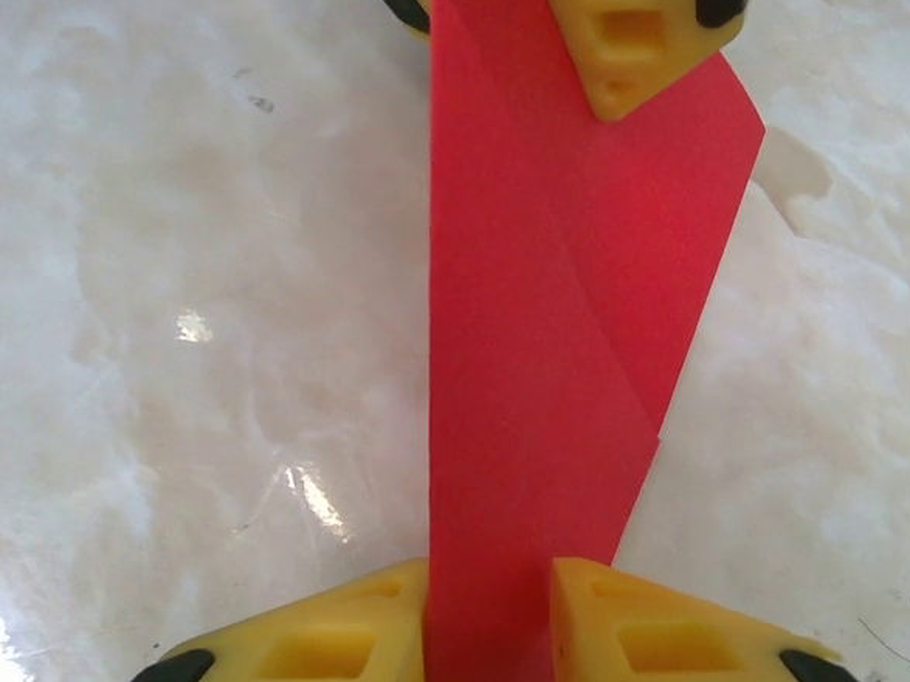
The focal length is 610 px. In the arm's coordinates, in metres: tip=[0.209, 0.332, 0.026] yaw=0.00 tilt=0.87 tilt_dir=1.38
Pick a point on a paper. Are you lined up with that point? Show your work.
Paper: at (527, 366)
Going straight down, the gripper lands at: (500, 587)
Offset right in the image ≈ 0.002 m
Offset up in the image ≈ 0.031 m
Image right, in the arm's axes = (cos(yaw), sin(yaw)) = (cos(0.00), sin(0.00)) = (1.000, 0.000)
Image up, in the arm's axes = (-sin(yaw), cos(yaw)) = (0.000, 1.000)
Move = offset right * image right + offset up * image up = 0.002 * (1.000, 0.000) + 0.031 * (0.000, 1.000) = (0.002, 0.031) m
Target = tip + move = (0.209, 0.332) + (0.002, 0.031) = (0.211, 0.363) m
Length of the move = sqrt(0.002^2 + 0.031^2) = 0.031 m
Lined up (within 0.02 m)? 0.031 >= 0.02, so no
